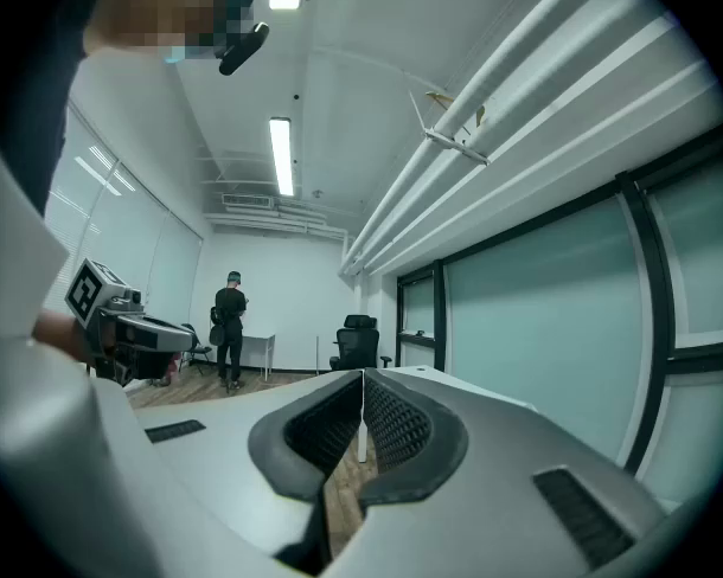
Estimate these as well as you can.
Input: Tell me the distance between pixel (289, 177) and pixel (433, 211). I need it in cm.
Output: It comes to 181.1 cm.
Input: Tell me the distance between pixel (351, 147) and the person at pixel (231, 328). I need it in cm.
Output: It comes to 304.5 cm.
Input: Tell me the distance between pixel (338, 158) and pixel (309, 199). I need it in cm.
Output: It comes to 115.2 cm.
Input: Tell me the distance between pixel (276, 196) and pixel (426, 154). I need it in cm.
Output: It comes to 313.3 cm.
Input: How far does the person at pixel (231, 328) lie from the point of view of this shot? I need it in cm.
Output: Looks like 226.7 cm.
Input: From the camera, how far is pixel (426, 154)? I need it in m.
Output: Somewhere near 0.795 m.
